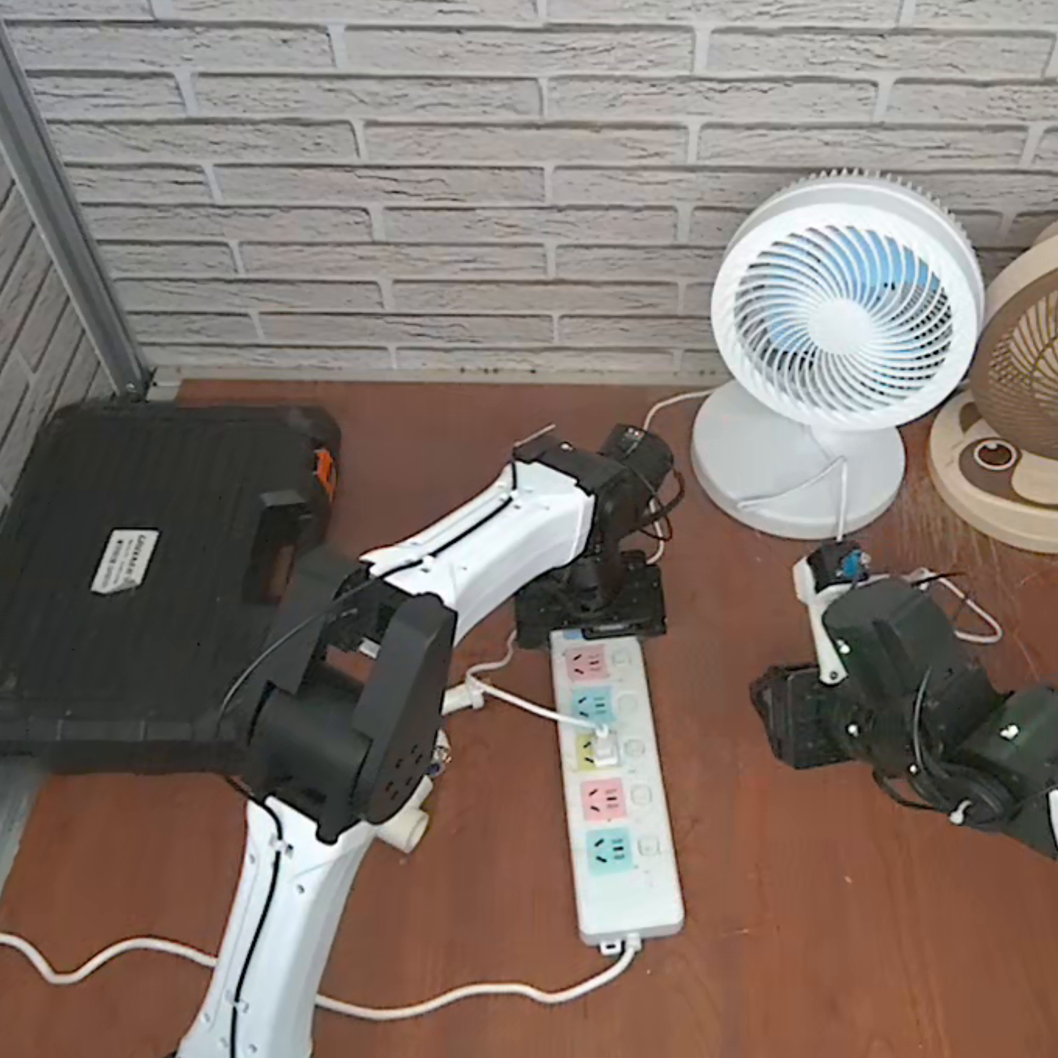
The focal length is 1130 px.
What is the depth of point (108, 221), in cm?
111.2
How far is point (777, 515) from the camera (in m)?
1.08
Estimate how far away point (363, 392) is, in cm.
122.8
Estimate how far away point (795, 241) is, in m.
0.89
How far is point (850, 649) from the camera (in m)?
0.65
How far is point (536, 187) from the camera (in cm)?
108.0
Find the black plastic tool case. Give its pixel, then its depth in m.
(140, 565), 0.982 m
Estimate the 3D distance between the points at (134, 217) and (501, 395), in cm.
40.4
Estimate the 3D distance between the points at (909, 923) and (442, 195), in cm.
76.6
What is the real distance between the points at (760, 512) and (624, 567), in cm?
20.8
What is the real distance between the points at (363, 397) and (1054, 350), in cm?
69.9
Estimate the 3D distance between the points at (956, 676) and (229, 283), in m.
0.86
